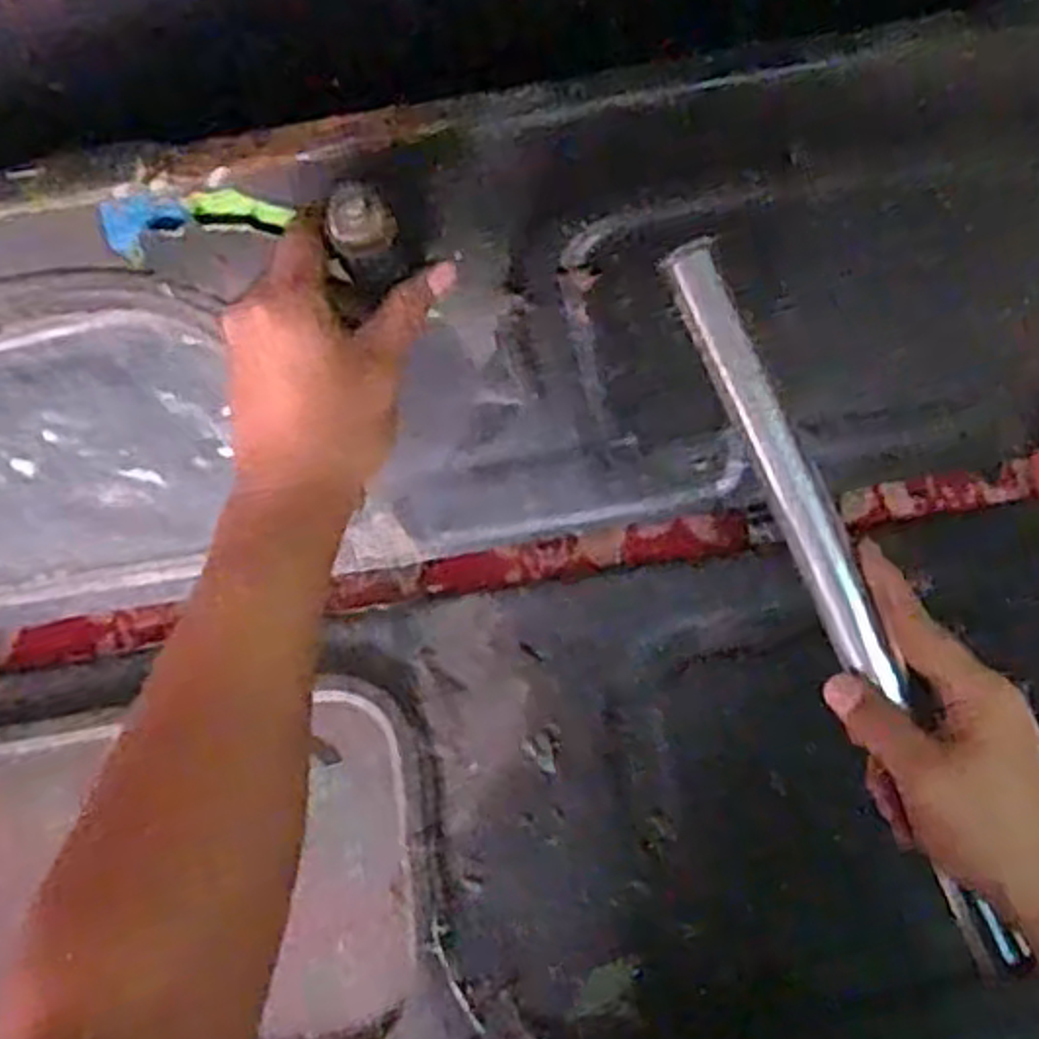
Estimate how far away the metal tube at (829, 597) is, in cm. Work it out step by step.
Edges: (685, 248), (1015, 974)
Real size ≈ 33.6 cm
Size in the image = √((1015 - 685)² + (974 - 248)²) = 797 px
Focal length ≈ 1090 px
Depth = focal length × real size / size in the image = 1090 × 33.6 / 797 = 46.0 cm
